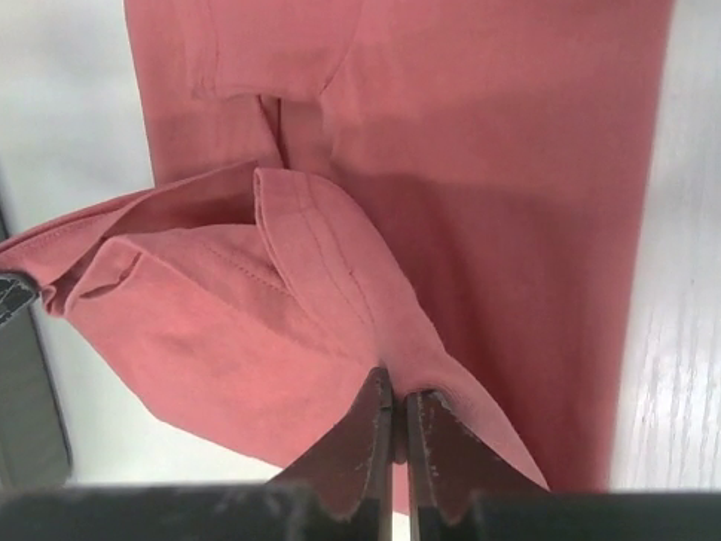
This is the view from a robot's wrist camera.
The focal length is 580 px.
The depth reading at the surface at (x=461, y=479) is 3.1 in.
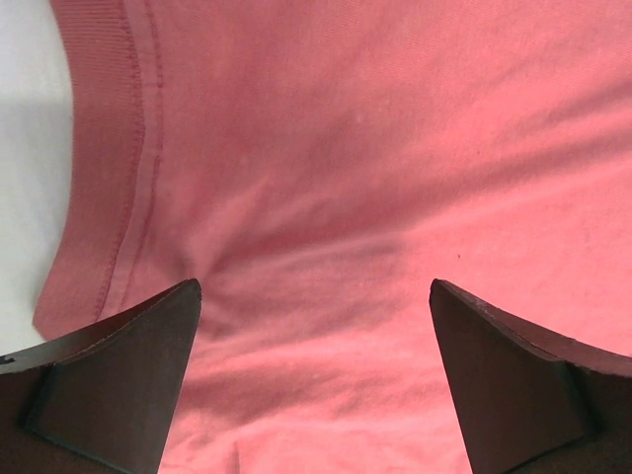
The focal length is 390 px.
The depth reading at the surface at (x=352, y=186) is 5.9 in.
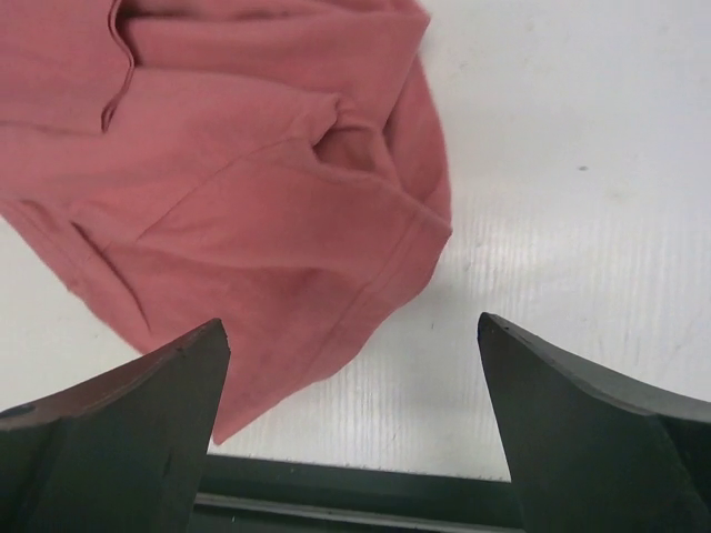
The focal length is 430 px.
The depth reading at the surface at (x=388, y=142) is 9.8 in.
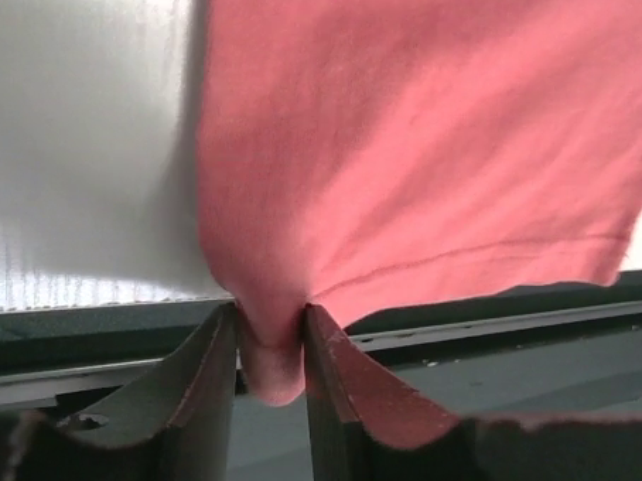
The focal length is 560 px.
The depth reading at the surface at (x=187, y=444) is 2.9 in.
